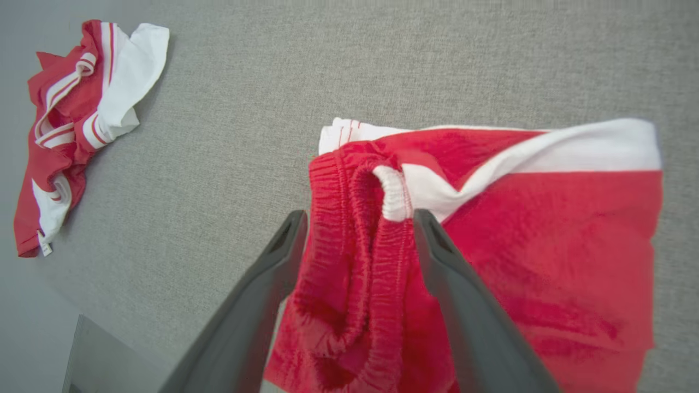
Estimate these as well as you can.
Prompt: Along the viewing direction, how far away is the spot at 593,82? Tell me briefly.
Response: The spot at 593,82 is at a depth of 0.136 m.

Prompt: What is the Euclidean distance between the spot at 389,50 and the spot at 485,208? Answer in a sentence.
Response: The direct distance between the spot at 389,50 and the spot at 485,208 works out to 0.127 m.

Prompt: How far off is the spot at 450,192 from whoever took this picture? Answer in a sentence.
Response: The spot at 450,192 lies at roughly 0.112 m from the camera.

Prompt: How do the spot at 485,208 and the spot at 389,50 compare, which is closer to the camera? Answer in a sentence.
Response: Looking at the spot at 485,208 and the spot at 389,50, the camera sits closer to the spot at 485,208.

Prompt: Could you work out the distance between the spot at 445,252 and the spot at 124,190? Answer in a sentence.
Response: Between the spot at 445,252 and the spot at 124,190, the distance is 0.310 m.

